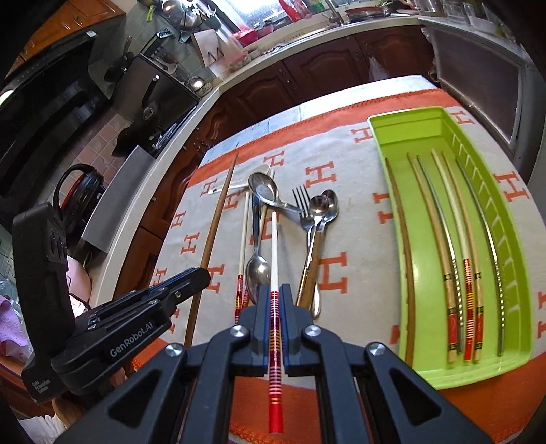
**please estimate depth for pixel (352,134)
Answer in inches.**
11.5 in

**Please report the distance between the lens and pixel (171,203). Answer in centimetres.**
58.6 cm

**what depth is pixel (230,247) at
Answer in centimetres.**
31.0 cm

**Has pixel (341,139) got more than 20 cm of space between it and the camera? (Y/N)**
Y

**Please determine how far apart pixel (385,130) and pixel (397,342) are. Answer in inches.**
10.0 in

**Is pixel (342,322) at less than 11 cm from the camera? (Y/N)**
N

